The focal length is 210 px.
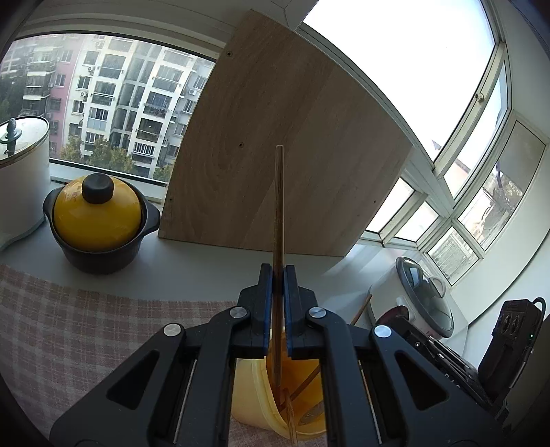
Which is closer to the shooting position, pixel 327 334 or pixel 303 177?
pixel 327 334

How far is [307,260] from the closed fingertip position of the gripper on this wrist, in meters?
0.426

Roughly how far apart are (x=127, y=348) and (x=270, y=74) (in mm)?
425

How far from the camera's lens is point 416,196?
828 mm

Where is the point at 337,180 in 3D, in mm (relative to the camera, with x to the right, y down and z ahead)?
(134, -79, 445)

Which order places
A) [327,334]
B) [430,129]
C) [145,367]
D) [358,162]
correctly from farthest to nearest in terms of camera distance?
[430,129]
[358,162]
[327,334]
[145,367]

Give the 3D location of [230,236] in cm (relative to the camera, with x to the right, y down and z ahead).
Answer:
(-9.2, 3.9, 41.7)

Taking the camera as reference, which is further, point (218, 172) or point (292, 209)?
point (292, 209)

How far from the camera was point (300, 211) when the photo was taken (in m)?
0.454

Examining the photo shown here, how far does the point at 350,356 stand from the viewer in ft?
0.177

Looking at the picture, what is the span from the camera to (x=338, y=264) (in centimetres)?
60.5

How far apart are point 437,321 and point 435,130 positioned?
2.359 feet

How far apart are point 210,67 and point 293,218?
35.7 cm

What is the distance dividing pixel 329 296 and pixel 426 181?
62.9 centimetres

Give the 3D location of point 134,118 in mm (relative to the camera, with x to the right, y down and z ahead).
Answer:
(-281, -196, 319)

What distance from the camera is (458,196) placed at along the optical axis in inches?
42.58

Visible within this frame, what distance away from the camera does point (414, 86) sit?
0.467 m

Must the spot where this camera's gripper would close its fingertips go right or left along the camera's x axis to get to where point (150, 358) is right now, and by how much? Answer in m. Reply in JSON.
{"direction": "left", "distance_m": 0.042}

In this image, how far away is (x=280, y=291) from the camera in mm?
113

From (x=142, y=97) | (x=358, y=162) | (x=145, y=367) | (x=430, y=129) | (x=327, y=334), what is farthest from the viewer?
(x=430, y=129)

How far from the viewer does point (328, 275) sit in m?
0.537

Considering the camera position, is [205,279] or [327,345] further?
[205,279]

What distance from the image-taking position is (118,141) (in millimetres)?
330

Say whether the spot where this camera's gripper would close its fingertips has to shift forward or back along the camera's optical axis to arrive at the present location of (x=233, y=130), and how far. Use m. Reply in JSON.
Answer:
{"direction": "forward", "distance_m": 0.166}

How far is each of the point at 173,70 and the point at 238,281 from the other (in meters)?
0.416

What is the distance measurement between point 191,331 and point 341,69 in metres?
0.405

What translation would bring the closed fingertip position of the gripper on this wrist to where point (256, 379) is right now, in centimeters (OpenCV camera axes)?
(-1.5, 9.4, 0.1)
